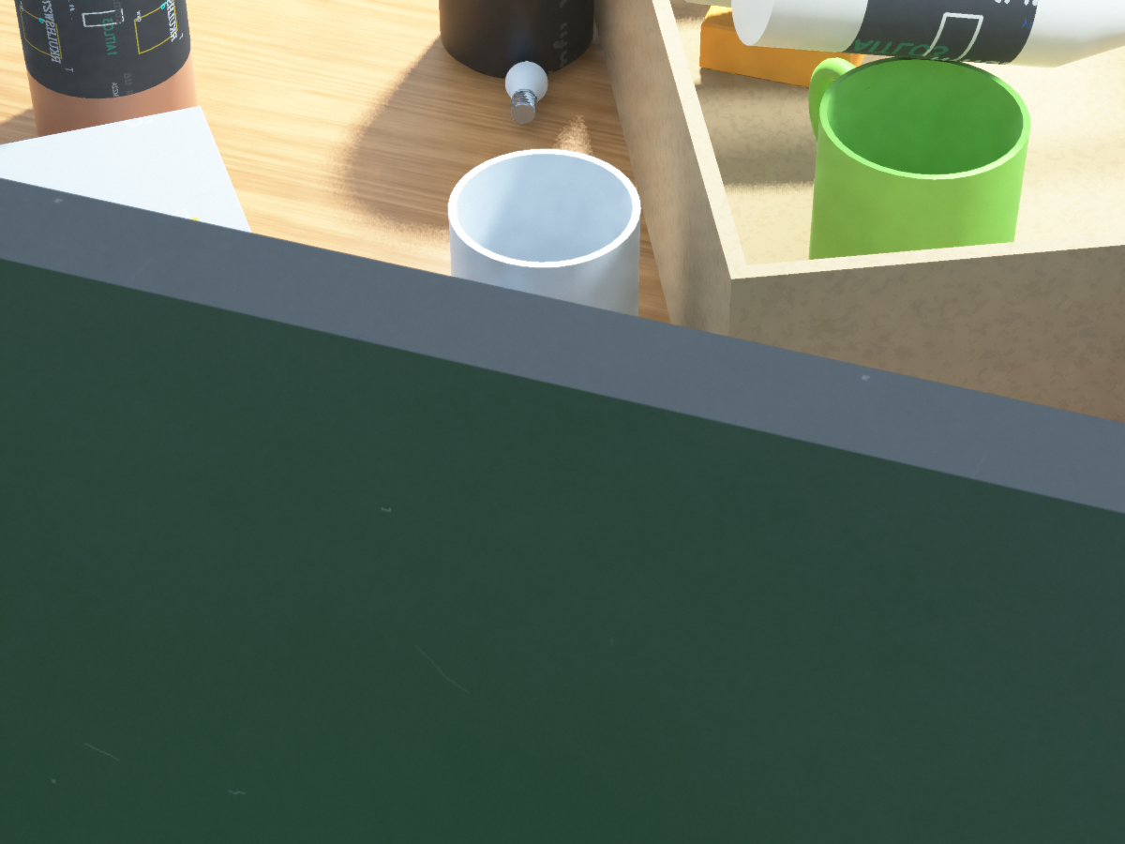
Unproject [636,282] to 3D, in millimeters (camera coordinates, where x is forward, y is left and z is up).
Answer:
(1039, -29, 56)

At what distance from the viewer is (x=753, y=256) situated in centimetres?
114.3

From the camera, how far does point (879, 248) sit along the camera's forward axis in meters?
1.084

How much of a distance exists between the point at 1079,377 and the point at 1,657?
23.02 inches

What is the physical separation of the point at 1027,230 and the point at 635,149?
179 millimetres

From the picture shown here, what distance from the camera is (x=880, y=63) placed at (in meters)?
1.115

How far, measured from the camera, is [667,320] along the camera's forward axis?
1.116 metres

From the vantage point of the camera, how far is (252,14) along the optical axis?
1.290 metres

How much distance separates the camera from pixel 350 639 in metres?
0.472

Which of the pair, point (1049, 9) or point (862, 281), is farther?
point (1049, 9)

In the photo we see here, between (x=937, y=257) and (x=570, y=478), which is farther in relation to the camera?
(x=937, y=257)

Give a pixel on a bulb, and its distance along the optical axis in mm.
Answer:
[525,90], 1214 mm

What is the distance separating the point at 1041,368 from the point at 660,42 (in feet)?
0.689

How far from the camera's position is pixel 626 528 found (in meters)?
0.429

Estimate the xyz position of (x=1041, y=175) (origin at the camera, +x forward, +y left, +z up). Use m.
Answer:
(1.185, -0.218, 0.112)

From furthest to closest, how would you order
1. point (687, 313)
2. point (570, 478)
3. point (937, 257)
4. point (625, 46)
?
point (625, 46) > point (687, 313) > point (937, 257) > point (570, 478)

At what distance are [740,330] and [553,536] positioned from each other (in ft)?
1.757

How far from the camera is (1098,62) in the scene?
4.105 ft
